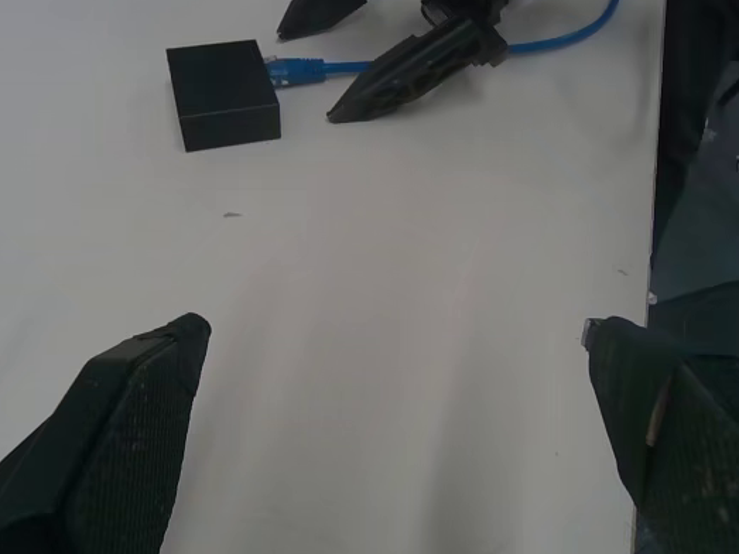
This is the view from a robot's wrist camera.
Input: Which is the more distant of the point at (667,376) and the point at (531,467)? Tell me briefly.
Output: the point at (531,467)
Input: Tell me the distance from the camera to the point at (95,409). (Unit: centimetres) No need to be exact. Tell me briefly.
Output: Roughly 7 cm from the viewpoint.
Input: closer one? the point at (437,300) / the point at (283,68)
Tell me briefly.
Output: The point at (437,300), by the look of it.
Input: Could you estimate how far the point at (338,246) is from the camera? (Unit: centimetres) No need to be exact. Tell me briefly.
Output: It's roughly 22 cm from the lens.
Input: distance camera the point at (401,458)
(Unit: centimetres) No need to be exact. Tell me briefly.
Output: Around 17 cm.
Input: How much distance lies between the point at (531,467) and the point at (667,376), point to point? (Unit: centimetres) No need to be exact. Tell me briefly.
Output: I'd say 11 cm.
